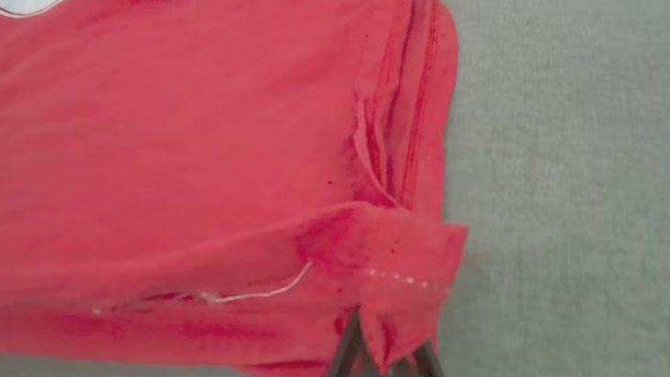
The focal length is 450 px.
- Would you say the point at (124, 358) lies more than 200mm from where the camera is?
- no
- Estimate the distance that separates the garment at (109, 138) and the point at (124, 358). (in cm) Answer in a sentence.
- The point at (124, 358) lies at a distance from the garment at (109, 138) of about 11.7cm.
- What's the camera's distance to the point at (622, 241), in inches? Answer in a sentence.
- The camera sees the point at (622, 241) at a depth of 6.4in.
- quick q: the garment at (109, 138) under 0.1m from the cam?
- no
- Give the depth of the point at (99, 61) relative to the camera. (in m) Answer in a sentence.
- Seen from the camera, the point at (99, 61) lies at a depth of 0.287m.
